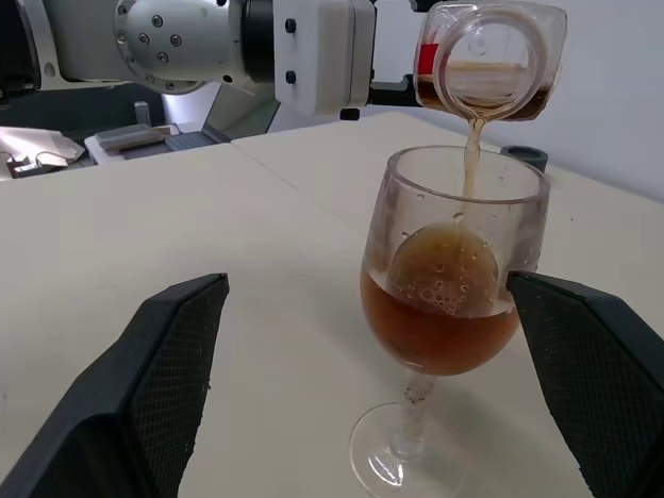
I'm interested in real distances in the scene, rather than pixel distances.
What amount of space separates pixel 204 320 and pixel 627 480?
3.02 inches

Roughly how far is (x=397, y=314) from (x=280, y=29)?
11.9cm

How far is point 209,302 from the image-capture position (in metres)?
0.088

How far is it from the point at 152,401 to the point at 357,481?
0.632 ft

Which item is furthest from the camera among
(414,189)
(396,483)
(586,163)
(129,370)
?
(586,163)

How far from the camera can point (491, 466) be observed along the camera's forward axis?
0.230m

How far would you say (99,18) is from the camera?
0.662 ft

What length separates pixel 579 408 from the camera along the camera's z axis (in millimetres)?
75

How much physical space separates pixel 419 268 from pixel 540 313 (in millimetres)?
67

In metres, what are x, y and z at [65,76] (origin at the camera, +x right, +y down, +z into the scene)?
(-0.138, -0.090, 0.212)

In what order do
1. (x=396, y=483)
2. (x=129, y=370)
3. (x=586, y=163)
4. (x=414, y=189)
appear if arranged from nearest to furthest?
1. (x=129, y=370)
2. (x=414, y=189)
3. (x=396, y=483)
4. (x=586, y=163)

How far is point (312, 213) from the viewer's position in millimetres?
480

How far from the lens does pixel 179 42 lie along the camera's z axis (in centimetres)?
20.7

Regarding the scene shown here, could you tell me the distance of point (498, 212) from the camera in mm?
141

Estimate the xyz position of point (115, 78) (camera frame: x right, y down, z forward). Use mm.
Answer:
(-114, -90, 217)

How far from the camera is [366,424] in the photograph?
0.250 m

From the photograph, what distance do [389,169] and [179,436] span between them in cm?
12.7

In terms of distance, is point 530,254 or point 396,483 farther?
point 396,483

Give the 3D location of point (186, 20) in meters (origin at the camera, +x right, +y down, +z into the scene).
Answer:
(-0.071, -0.111, 0.200)

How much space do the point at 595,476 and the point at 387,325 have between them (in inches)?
3.96

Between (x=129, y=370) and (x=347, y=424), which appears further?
(x=347, y=424)

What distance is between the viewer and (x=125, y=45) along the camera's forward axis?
0.681 feet

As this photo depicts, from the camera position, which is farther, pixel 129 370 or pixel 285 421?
pixel 285 421
